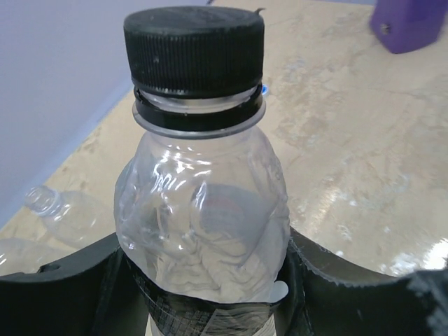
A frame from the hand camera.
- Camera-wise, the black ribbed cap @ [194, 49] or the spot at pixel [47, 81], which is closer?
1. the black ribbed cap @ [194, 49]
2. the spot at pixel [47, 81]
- 1
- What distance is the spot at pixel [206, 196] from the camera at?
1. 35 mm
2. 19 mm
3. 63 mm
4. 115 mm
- 3
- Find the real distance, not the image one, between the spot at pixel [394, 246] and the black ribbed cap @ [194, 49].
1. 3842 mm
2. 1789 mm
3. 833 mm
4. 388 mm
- 4
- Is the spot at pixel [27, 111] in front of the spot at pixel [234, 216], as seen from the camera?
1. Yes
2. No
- 2
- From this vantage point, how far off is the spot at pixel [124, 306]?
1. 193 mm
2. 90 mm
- 2
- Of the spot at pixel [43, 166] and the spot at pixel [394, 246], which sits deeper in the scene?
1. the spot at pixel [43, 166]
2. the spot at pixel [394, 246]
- 1
